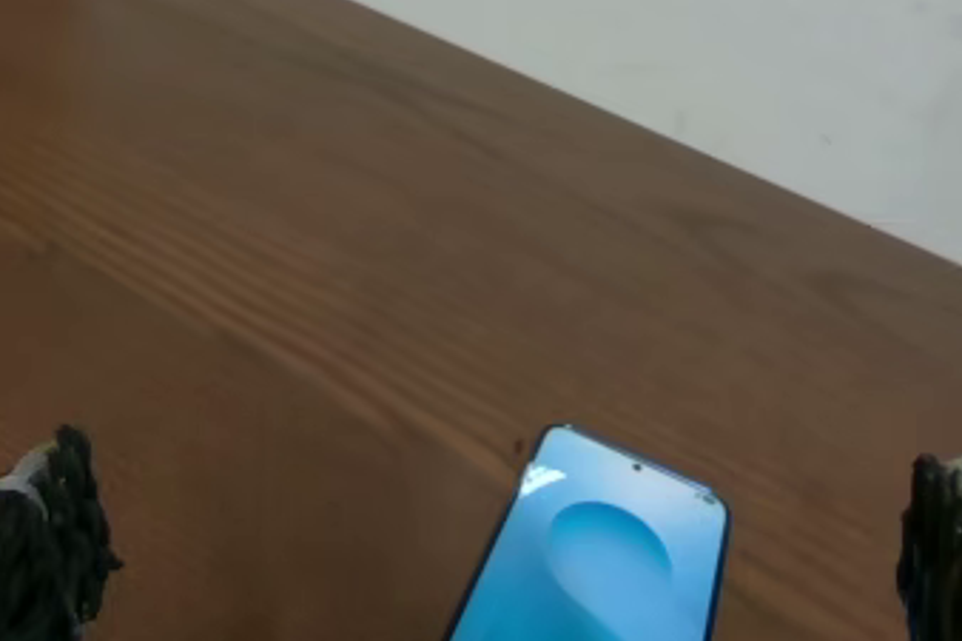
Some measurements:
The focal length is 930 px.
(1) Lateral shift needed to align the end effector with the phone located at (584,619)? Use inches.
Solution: right: 0.9
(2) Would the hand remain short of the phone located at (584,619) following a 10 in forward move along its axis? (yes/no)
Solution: No
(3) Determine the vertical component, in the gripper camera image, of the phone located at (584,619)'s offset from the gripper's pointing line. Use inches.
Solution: down: 6.7
